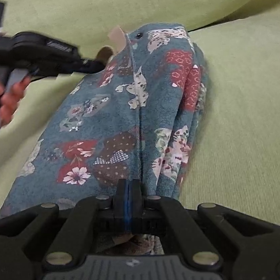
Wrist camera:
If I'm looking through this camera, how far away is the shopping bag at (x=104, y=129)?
181 mm.

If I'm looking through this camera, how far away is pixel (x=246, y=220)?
79 mm.

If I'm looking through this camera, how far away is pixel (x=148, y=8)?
404 mm.

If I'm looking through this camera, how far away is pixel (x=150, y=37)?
253 mm.

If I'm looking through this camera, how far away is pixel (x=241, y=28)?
360 mm.

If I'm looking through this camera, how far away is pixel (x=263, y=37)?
316 mm.

